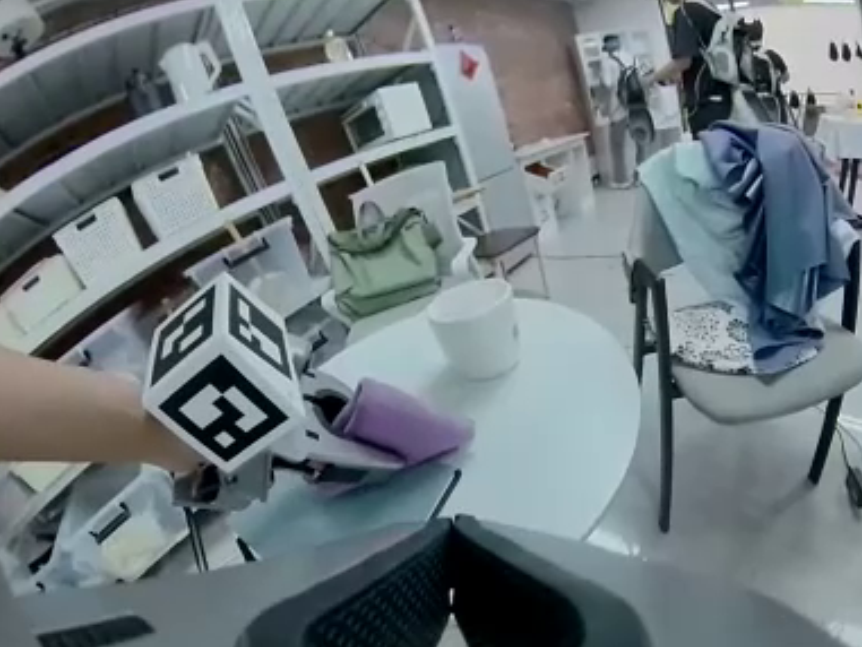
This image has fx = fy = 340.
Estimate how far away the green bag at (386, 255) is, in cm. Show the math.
Physical size ≈ 44.7 cm
Edges: (334, 273), (439, 238)
Size in pixels = sqrt((439 - 334)^2 + (273 - 238)^2) = 111 px
Depth = focal length * physical size / size in pixels = 340 * 44.7 / 111 = 136.9 cm
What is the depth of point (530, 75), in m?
2.997
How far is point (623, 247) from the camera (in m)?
2.206
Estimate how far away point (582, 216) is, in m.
3.052
